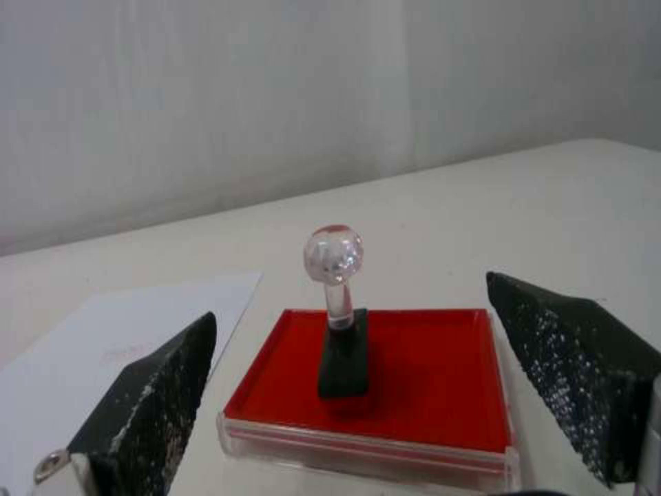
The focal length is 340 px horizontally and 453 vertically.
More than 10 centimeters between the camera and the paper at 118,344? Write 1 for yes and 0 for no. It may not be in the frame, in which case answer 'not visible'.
1
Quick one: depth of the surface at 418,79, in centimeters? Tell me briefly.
50.4 centimeters from the camera.
